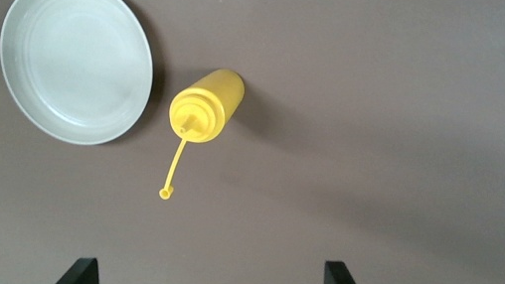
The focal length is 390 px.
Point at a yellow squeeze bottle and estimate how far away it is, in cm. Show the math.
Position in the image: (201, 110)
Opposite edges: (169, 112), (206, 141)
Apparent size = sqrt((206 - 169)**2 + (141 - 112)**2) = 47 px
Real size ~ 3.9 cm
Depth = focal length * real size / apparent size = 390 * 3.9 / 47 = 32.4 cm
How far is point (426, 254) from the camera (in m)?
0.461
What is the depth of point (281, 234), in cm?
48.9
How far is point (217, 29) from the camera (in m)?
0.434
